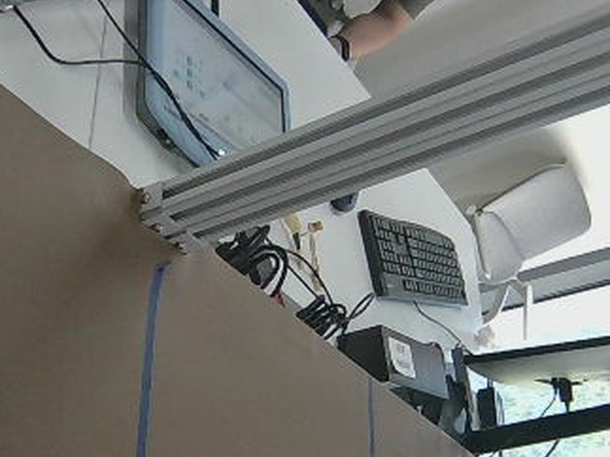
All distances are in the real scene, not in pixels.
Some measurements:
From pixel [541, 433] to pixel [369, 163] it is 936 mm.
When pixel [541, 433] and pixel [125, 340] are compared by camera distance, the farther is pixel [541, 433].
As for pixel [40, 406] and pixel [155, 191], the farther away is pixel [155, 191].
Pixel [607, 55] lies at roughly 569 mm from the camera.
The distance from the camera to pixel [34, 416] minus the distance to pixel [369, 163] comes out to -108 mm.
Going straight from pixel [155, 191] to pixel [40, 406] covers 219 mm.
